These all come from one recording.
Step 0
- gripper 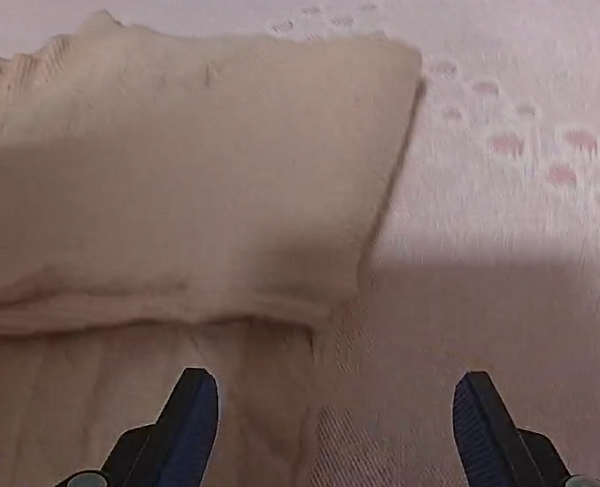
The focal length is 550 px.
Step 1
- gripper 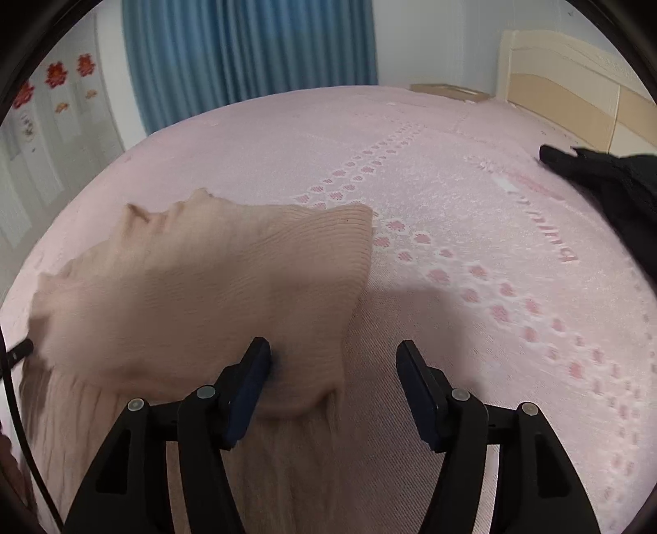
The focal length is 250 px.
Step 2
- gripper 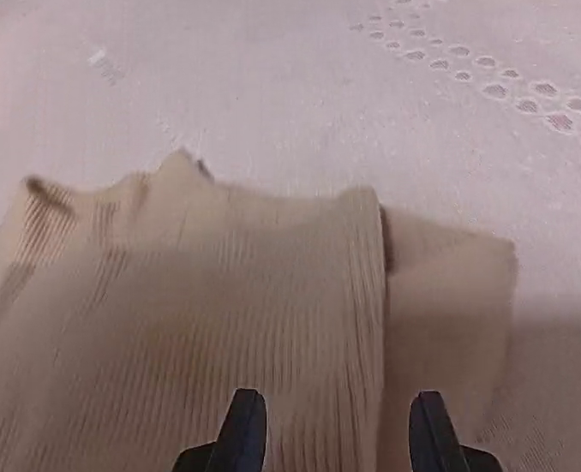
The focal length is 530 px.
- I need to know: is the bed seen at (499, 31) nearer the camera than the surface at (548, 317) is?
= no
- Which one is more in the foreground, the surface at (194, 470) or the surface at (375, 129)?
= surface at (194, 470)
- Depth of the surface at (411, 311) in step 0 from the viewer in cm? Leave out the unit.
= 15.8
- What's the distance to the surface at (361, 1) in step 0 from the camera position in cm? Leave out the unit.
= 28.9
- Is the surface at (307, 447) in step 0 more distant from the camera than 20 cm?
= no
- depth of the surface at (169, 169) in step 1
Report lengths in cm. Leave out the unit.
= 37.9
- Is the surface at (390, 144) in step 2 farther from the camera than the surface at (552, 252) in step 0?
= yes
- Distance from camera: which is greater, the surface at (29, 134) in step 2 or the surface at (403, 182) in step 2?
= surface at (29, 134) in step 2
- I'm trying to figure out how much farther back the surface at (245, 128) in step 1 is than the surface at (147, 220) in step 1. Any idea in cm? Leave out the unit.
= 25.9
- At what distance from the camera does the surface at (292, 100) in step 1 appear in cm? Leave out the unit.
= 75.3
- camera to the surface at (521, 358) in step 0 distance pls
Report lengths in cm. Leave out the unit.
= 14.2
